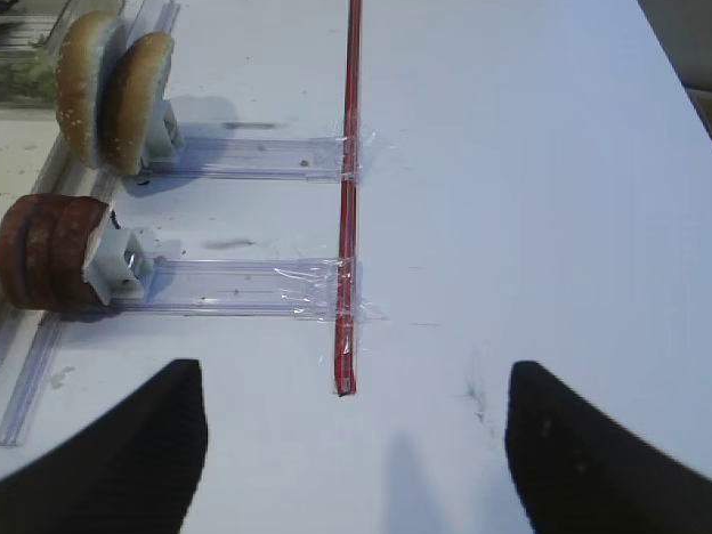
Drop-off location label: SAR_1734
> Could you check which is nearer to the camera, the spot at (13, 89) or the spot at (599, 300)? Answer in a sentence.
In the comparison between the spot at (13, 89) and the spot at (599, 300), the closer to the camera is the spot at (599, 300).
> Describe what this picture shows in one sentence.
Toy-like burger buns and brown patties sit at the left of a white surface, with clear plastic strips taped to a thin red rod and two dark gripper fingers at the bottom.
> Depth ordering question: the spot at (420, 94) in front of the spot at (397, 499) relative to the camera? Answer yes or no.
no
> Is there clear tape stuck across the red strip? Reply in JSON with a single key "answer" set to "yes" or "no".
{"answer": "yes"}
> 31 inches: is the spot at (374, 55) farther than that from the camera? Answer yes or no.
no
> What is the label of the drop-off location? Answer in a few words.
SAR_1734
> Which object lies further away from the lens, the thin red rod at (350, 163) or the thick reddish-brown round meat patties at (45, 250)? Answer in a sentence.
From the camera's viewpoint, the farther of the thin red rod at (350, 163) and the thick reddish-brown round meat patties at (45, 250) is the thin red rod.
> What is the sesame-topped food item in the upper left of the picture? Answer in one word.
Bun
